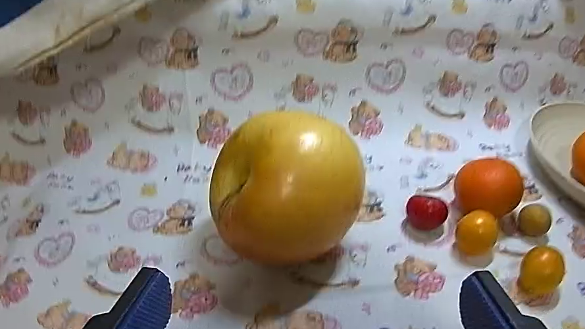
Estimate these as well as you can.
**If the frame were rotated by two half-turns, where would the big yellow fruit @ (287, 187) sit relative to the large orange @ (487, 184), right or left?**
Left

**Working right-to-left across the frame, which of the large orange @ (487, 184) and the big yellow fruit @ (287, 187) gets handled last, the large orange @ (487, 184) or the big yellow fruit @ (287, 187)?**
The big yellow fruit

